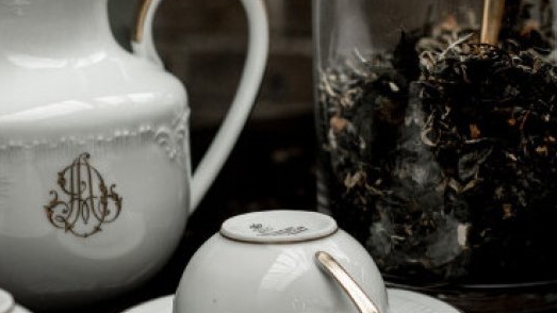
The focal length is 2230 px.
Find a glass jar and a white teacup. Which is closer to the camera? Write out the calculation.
Glass jar: at (468, 95), depth ≈ 97.5 cm
White teacup: at (280, 303), depth ≈ 86.4 cm
Depths: 86.4 < 97.5
Closer: white teacup
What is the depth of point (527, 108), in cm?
97.4
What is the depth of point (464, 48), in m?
0.98
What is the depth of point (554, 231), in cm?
98.7
